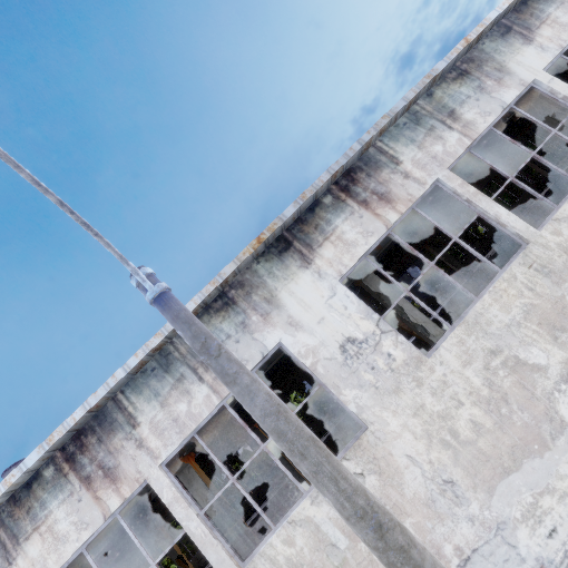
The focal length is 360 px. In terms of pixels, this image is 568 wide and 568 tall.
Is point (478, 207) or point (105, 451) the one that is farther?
point (478, 207)

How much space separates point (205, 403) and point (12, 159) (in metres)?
6.09

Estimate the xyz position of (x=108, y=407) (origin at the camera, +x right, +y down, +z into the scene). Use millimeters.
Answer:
(-3997, 2808, 8068)

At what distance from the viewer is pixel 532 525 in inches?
264

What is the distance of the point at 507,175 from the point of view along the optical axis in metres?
9.09

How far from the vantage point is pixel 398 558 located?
2959 millimetres

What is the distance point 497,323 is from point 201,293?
6675 mm

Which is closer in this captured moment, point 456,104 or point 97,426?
point 97,426

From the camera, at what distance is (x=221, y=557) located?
700 cm

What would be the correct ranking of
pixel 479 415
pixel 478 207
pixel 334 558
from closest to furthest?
pixel 334 558 → pixel 479 415 → pixel 478 207

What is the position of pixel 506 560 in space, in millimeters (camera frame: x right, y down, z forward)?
(4139, 5161, 6587)

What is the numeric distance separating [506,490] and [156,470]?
7.10 m

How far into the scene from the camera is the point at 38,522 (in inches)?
294

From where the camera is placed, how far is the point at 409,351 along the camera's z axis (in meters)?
7.87

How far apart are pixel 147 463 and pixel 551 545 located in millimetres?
8069

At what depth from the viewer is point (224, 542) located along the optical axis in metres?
7.20

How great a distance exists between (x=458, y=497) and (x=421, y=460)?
90cm

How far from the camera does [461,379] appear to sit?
7600mm

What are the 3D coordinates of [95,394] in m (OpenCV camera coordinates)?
(-4.13, 2.43, 7.74)

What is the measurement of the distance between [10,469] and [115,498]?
9071 centimetres

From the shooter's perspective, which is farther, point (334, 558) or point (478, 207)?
point (478, 207)

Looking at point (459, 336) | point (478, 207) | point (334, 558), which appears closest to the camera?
point (334, 558)

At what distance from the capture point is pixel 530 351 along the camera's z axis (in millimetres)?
7652
